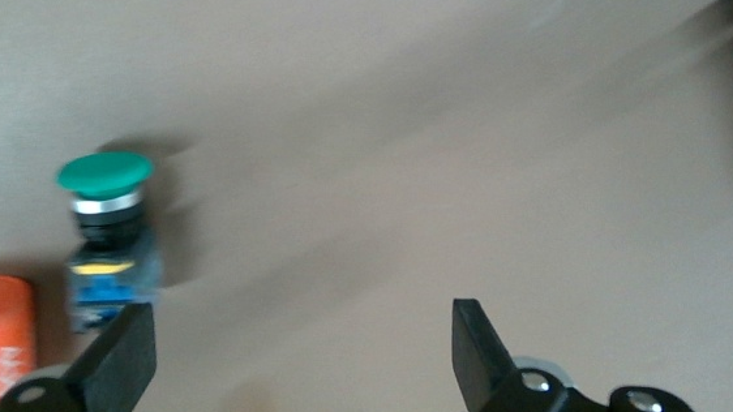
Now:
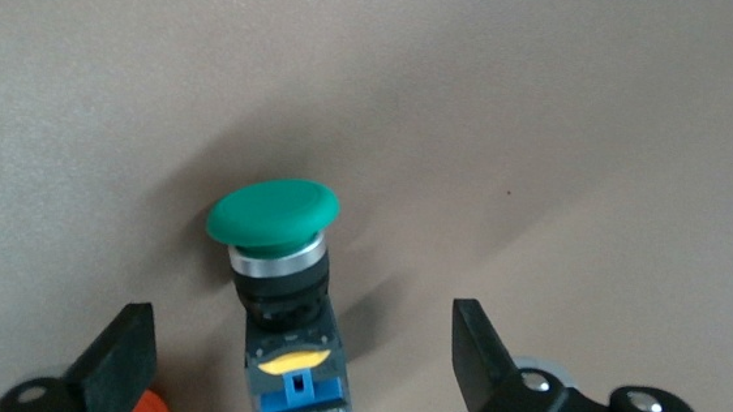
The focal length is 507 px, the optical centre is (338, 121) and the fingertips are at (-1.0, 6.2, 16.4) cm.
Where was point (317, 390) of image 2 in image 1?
[120, 291]
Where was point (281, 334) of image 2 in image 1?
[101, 250]
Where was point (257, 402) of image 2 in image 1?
[76, 293]
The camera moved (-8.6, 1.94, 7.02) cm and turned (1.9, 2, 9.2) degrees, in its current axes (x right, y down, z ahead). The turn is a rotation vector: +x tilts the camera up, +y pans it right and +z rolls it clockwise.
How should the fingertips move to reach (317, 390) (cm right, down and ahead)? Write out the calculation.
Same point in image 1: (120, 291)
Lens distortion: small
Without the rotation = (120, 291) rotated by (-1.9, -2, -9.2) degrees = (128, 348)
Shift in x = 128 - 317 = -189 px
Pixels from centre = 128 - 338 = -210 px
Depth = (focal length · move right - pixels from centre · move ahead) / shift = (507 · (-8.6) - (-210) · 7.02) / (-189) = (-4360.2 - (-1474.2)) / (-189) = -2886 / (-189) = 15.3 cm
Right of the camera = (x - centre x) · depth / focal length = (317 - 338) · 15.3 / 507 = -0.6 cm
Down from the camera = (y - centre y) · depth / focal length = (390 - 121) · 15.3 / 507 = 8.1 cm
Offset = (right, down, depth) - fingertips = (-0.6, 8.1, 15.3) - (-1.0, 6.2, 16.4) = (0.4, 1.9, -1.1) cm
Between the fingers? no
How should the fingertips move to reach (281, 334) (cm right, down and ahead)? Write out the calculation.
Same point in image 1: (101, 250)
Lens distortion: small
Without the rotation = (101, 250) rotated by (-1.9, -2, -9.2) degrees = (102, 309)
Shift in x = 102 - 281 = -179 px
Pixels from centre = 102 - 338 = -236 px
Depth = (focal length · move right - pixels from centre · move ahead) / shift = (507 · (-8.6) - (-236) · 7.02) / (-179) = (-4360.2 - (-1656.72)) / (-179) = -2703.48 / (-179) = 15.1 cm
Right of the camera = (x - centre x) · depth / focal length = (281 - 338) · 15.1 / 507 = -1.7 cm
Down from the camera = (y - centre y) · depth / focal length = (334 - 121) · 15.1 / 507 = 6.3 cm
Offset = (right, down, depth) - fingertips = (-1.7, 6.3, 15.1) - (-1.0, 6.2, 16.4) = (-0.7, 0.1, -1.3) cm
Between the fingers? yes
